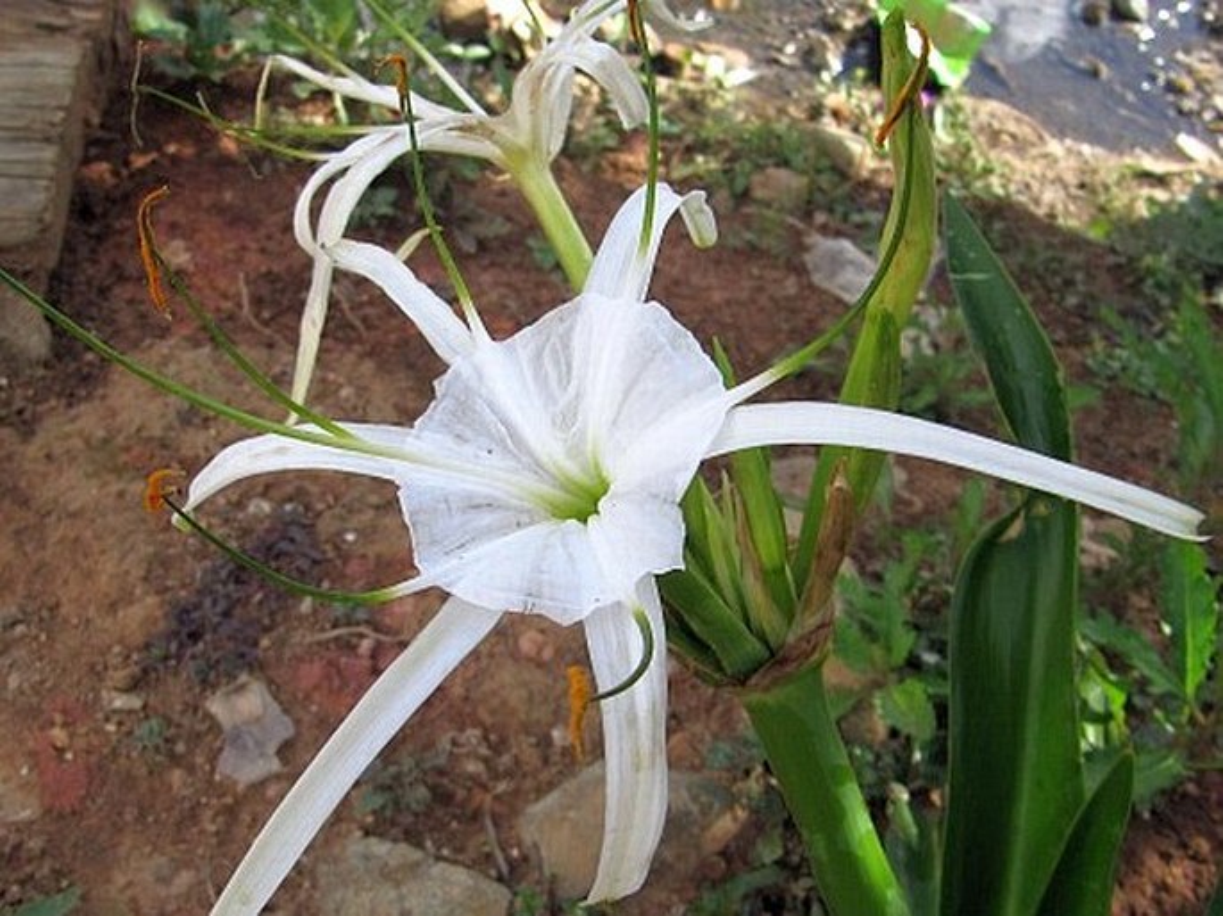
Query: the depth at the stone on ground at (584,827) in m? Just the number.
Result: 0.92
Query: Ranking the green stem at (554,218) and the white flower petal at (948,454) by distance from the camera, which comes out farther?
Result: green stem
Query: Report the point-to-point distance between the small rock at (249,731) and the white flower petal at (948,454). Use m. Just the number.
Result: 0.51
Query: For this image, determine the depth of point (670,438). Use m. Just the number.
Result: 0.56
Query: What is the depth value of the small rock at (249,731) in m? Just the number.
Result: 0.98
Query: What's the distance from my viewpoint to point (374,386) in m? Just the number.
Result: 1.17
